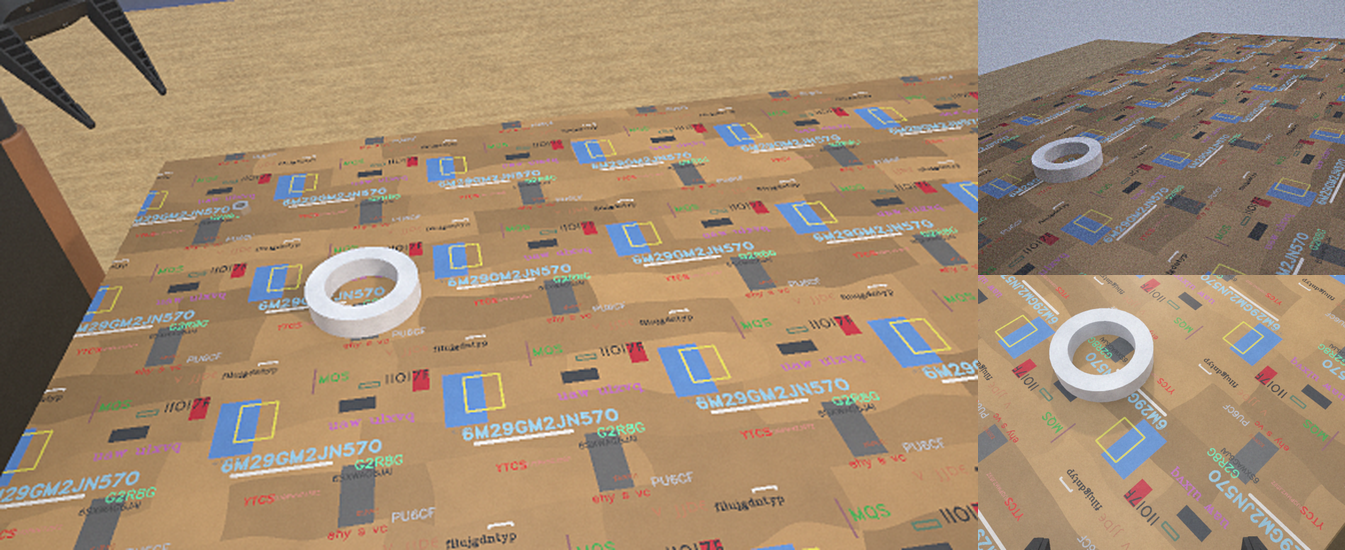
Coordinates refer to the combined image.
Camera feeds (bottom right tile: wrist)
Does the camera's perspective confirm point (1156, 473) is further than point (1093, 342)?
No

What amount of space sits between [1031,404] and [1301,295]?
0.372 m

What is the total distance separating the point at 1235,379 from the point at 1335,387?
0.376 feet

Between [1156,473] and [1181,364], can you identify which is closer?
[1156,473]

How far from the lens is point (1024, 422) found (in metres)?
0.352

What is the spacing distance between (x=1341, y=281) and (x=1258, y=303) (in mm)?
129

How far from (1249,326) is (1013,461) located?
0.316m

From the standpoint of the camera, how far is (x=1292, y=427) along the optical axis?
35.3cm

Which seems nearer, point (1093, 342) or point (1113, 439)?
point (1113, 439)

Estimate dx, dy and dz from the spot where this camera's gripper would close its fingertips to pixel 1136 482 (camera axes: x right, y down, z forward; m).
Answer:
(-0.019, 0.018, 0.200)

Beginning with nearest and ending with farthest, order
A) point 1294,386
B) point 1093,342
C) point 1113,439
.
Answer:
point 1113,439 < point 1294,386 < point 1093,342

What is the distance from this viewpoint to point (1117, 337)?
1.330 ft

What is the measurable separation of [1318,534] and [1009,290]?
0.464 m

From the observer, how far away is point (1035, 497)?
316 millimetres

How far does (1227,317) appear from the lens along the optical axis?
0.423 meters

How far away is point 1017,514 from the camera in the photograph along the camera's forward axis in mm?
309

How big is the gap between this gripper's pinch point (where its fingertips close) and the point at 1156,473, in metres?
0.204

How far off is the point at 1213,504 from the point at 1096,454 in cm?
12.6

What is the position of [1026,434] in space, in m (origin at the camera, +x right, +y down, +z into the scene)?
(-0.141, 0.023, 0.345)

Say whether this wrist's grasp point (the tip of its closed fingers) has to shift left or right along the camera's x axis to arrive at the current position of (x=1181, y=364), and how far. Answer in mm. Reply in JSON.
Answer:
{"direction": "right", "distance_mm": 29}

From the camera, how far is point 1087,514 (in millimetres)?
310

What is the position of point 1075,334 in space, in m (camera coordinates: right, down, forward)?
(-0.100, -0.090, 0.380)

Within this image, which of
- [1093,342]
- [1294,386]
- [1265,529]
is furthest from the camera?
[1093,342]

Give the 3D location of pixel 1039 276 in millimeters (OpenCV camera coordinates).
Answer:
(-168, -186, 452)

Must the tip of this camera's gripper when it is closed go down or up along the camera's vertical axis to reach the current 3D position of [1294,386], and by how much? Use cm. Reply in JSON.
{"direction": "up", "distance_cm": 8.0}

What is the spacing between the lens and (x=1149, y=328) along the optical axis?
0.413 metres

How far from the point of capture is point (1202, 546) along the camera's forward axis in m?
0.298
